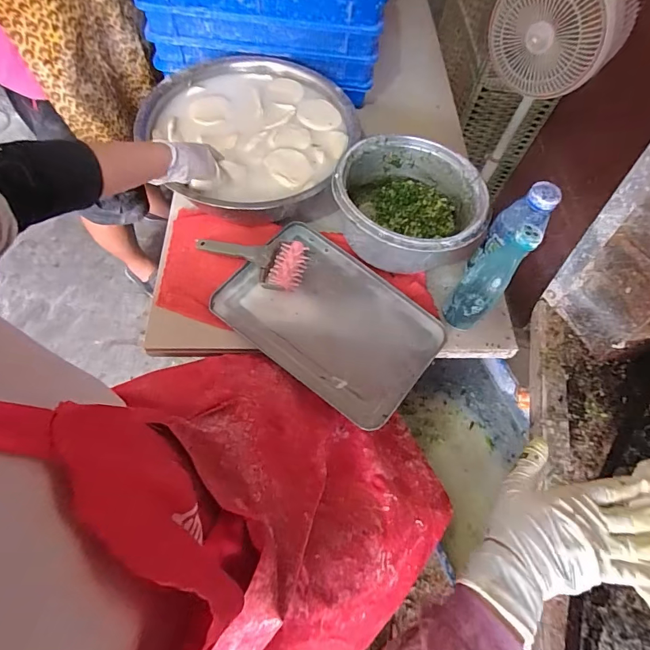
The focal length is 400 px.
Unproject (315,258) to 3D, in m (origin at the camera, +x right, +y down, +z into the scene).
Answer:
(-0.016, -0.119, 0.699)

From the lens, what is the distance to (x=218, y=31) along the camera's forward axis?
750 millimetres

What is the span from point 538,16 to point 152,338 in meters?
0.941

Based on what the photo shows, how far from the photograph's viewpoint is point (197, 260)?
68.7 cm

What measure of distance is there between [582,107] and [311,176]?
1.083m

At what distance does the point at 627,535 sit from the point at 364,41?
0.854 m

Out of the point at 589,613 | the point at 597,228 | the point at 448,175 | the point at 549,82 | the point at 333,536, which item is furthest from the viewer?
the point at 549,82

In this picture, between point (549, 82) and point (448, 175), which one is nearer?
point (448, 175)

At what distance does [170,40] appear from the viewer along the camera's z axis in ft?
2.539

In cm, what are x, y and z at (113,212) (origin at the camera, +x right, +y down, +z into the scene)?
(-56.9, -30.5, 105.6)

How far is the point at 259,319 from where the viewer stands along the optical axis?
0.647m

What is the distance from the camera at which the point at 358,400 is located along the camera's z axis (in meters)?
0.581

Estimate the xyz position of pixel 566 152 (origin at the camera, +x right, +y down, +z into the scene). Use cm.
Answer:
(81.0, -58.0, 129.1)

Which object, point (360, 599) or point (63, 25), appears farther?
point (63, 25)

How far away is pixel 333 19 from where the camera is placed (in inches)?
28.01

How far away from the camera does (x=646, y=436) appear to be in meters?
0.438

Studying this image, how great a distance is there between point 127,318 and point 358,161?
1.152 m

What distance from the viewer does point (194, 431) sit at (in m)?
0.479

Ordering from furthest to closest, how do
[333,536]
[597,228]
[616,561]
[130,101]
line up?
[130,101] > [333,536] > [597,228] > [616,561]

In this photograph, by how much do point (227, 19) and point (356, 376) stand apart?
70.7cm

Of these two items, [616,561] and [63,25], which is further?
[63,25]

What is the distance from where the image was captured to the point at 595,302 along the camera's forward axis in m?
0.505

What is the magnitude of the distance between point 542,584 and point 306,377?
365mm
